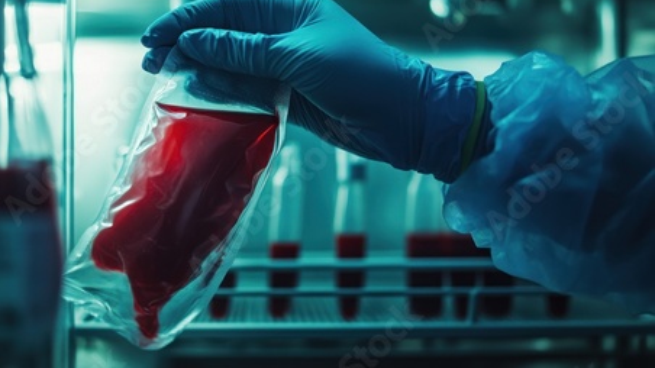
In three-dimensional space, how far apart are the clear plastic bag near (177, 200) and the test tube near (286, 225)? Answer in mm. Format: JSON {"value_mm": 223}
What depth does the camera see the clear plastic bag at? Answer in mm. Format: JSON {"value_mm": 504}
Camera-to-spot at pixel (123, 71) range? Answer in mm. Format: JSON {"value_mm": 741}
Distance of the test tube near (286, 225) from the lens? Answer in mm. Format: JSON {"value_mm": 719}
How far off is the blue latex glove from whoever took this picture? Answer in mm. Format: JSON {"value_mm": 521}
